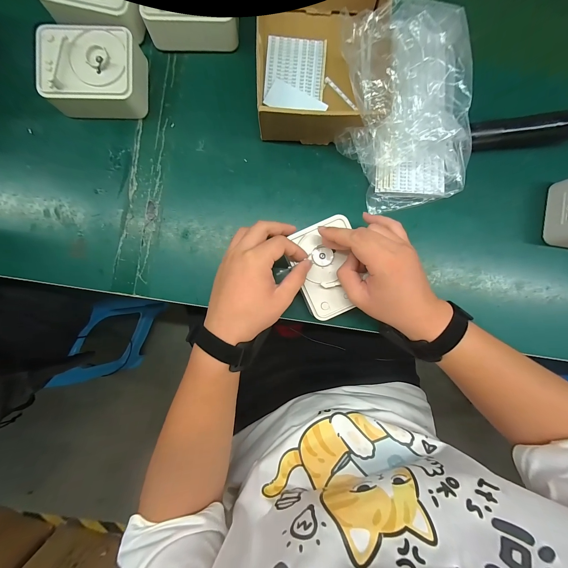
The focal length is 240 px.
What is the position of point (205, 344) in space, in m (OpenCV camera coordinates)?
(-0.085, 0.065, 0.263)

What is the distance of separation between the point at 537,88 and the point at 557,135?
0.904 ft

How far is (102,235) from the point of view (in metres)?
0.366

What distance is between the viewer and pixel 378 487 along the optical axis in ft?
0.803

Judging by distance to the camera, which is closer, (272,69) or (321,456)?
(321,456)

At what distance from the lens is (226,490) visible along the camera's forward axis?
380mm

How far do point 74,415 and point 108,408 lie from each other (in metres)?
0.139

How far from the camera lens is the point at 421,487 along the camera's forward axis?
23.6 cm

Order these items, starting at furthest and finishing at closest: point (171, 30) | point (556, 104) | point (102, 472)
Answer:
point (102, 472), point (556, 104), point (171, 30)

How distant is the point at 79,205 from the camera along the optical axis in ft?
1.198

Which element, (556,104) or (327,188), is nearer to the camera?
(327,188)

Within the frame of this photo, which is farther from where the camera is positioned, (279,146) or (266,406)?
(266,406)

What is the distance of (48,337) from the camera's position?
53.4 centimetres

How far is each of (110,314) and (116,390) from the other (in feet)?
2.408

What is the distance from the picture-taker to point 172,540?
0.791ft

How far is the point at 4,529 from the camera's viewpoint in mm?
930

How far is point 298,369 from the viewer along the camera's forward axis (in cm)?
47.4

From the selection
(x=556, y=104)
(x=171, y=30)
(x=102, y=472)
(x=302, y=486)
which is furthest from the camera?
(x=102, y=472)

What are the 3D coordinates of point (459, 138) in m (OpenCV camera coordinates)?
(0.243, -0.202, 0.337)

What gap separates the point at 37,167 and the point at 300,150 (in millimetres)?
402

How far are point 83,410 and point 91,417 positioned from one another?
6.0cm

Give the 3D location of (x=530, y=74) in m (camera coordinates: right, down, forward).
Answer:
(0.511, -0.434, 0.505)

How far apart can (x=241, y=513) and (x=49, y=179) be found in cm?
53.4
